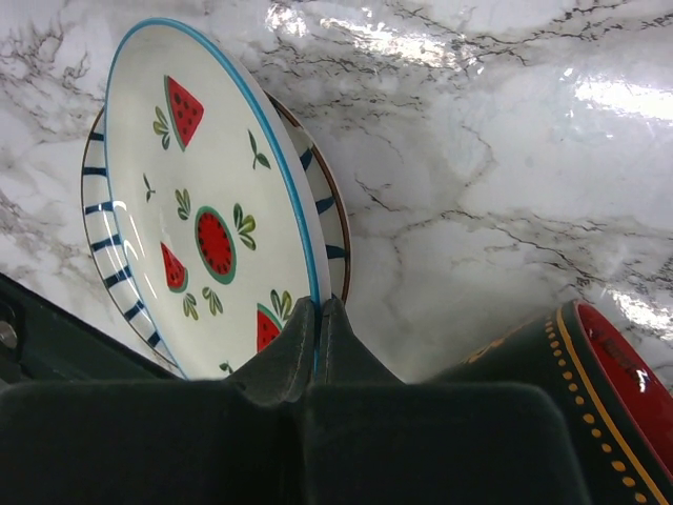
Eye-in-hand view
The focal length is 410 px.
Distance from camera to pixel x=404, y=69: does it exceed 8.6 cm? yes
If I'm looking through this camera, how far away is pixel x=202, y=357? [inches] 10.4 in
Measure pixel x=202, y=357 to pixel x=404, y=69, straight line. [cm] 20.6 cm
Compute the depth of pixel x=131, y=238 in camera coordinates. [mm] 278 mm
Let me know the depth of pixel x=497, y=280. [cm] 20.7 cm
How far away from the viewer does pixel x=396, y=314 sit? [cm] 23.5 cm
